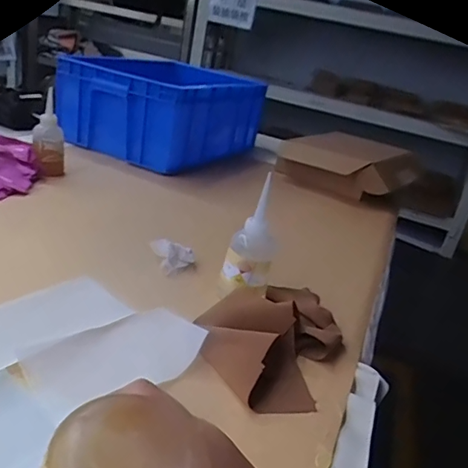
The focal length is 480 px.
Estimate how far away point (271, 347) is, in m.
0.536
